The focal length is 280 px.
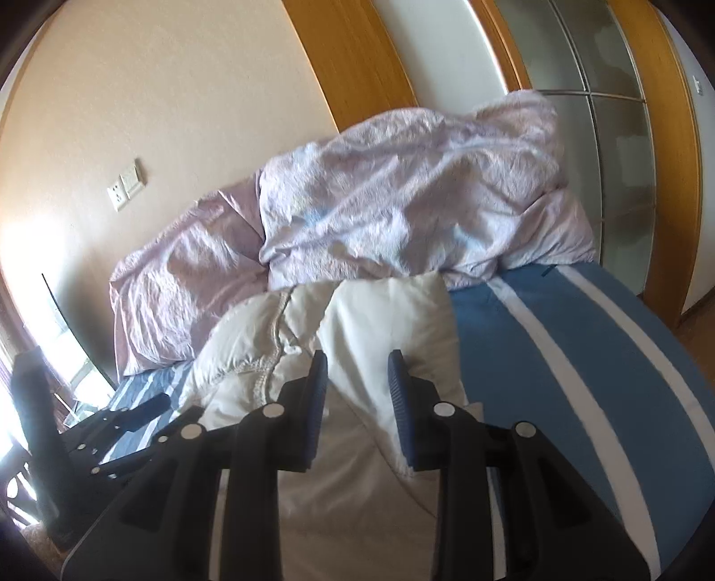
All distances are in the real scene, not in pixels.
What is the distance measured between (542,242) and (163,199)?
2.708ft

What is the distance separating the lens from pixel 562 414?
7.38 inches

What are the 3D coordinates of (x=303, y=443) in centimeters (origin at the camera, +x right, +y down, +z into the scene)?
(-1.5, 4.2, 6.7)

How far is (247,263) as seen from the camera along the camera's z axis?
0.484 meters

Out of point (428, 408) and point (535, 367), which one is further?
point (535, 367)

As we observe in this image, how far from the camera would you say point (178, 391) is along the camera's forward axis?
438 mm

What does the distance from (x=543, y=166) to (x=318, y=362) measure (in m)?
0.450

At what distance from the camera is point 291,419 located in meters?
0.074

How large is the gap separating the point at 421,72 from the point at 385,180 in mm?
261

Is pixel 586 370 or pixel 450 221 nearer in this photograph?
pixel 586 370

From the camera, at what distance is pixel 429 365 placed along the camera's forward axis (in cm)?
11.2

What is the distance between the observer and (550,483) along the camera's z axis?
1.74 inches

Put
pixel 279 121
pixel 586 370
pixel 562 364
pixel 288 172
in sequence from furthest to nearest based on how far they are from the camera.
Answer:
1. pixel 279 121
2. pixel 288 172
3. pixel 562 364
4. pixel 586 370

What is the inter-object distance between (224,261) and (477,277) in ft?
1.486

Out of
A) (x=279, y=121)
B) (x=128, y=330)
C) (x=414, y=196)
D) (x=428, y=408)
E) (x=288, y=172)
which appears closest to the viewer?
(x=428, y=408)

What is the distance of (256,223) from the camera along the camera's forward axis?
0.486 metres

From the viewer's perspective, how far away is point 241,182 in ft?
1.566

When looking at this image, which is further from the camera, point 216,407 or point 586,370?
point 586,370

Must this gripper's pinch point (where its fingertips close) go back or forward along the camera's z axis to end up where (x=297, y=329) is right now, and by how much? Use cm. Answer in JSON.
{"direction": "forward", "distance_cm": 4.6}

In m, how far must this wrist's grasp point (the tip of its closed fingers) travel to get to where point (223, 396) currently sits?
0.106

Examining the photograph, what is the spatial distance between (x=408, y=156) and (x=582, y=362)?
0.367m

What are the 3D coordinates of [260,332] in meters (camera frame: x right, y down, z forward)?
(-0.067, 0.028, 0.182)

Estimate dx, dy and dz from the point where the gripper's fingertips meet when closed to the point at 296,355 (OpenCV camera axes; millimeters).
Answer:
(-38, 3, 33)

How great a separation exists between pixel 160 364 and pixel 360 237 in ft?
1.809

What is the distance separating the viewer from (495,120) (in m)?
0.348

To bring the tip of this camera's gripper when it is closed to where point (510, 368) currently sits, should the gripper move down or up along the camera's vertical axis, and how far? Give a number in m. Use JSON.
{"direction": "down", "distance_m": 0.050}

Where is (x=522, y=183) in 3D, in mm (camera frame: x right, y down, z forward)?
(255, -166, 341)
